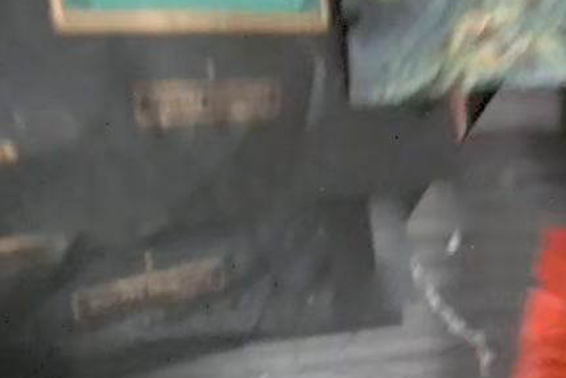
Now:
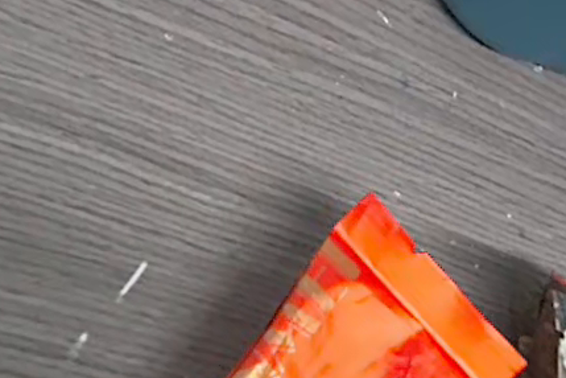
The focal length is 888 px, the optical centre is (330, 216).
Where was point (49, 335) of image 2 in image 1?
out of view
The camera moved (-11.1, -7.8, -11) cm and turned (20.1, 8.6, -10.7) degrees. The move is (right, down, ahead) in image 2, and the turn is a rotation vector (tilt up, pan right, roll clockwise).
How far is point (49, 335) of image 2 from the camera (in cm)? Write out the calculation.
Match in image 1: out of view, so can't triangulate
Depth ≈ 18.5 cm
